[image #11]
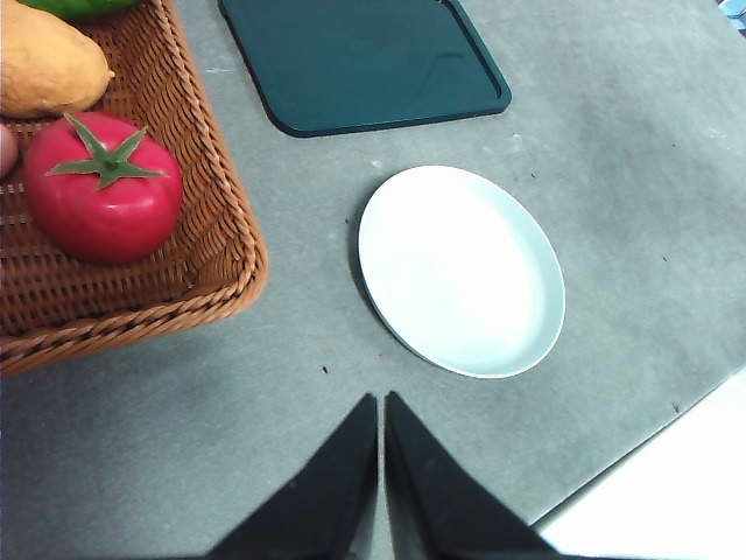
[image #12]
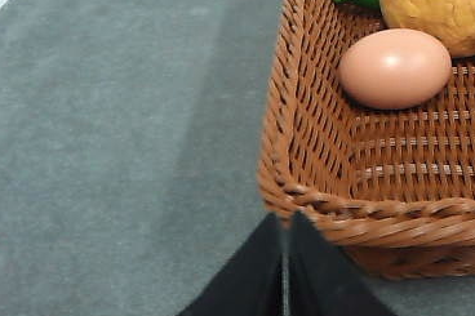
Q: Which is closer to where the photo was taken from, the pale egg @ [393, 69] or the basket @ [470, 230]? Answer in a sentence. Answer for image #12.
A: The basket is closer.
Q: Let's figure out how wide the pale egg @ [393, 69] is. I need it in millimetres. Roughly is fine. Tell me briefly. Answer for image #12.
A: About 60 millimeters.
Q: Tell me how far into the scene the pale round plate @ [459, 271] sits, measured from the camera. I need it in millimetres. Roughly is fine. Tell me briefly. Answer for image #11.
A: About 438 millimeters.
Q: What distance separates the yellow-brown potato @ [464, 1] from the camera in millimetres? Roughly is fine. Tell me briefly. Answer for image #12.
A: 321 millimeters from the camera.
